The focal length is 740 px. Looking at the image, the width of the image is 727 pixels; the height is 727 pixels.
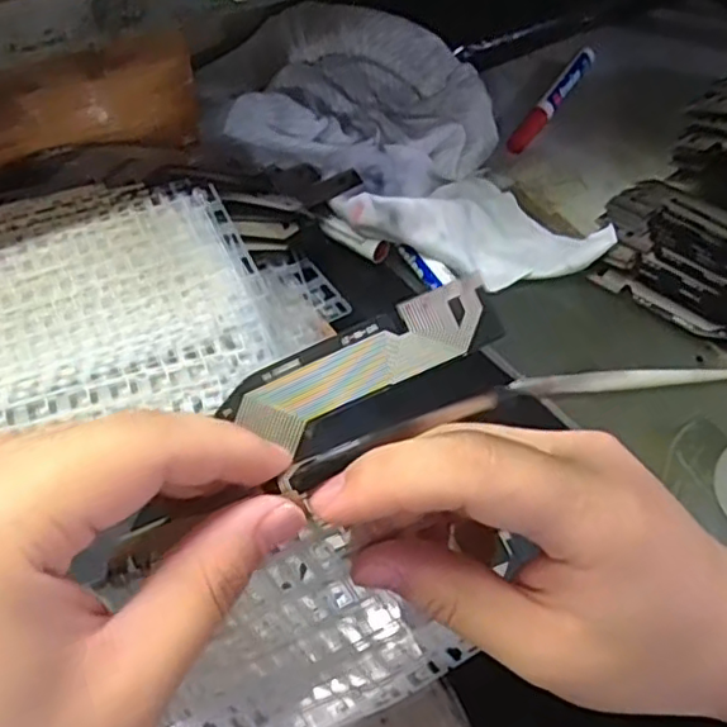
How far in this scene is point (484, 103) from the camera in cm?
49.5

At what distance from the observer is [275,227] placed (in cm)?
39.9

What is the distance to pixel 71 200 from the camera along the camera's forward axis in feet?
1.151

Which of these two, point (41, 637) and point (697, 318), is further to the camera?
point (697, 318)

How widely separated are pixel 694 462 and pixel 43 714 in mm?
323

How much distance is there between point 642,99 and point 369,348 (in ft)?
1.543

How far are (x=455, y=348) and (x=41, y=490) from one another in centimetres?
12.0

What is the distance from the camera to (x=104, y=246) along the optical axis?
13.30 inches

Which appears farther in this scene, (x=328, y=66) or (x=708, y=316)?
(x=328, y=66)

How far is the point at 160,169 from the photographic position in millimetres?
393

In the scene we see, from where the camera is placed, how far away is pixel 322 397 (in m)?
0.217

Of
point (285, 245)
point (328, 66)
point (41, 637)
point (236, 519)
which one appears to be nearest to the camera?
point (41, 637)

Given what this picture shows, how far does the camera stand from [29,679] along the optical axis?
0.459 ft

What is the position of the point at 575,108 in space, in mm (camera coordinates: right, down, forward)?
(161, -194, 561)

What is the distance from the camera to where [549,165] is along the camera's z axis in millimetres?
525

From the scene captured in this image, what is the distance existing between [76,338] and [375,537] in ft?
0.557

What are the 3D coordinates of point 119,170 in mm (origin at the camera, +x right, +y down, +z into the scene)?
(-124, -98, 376)

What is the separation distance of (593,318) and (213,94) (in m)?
0.329

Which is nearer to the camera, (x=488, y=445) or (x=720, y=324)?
(x=488, y=445)

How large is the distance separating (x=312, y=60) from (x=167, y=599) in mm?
496

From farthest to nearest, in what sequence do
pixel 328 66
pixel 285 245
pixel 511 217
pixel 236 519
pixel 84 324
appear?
1. pixel 328 66
2. pixel 511 217
3. pixel 285 245
4. pixel 84 324
5. pixel 236 519

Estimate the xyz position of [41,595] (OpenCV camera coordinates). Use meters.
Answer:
(-0.062, 0.045, 0.142)

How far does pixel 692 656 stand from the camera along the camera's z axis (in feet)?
0.665
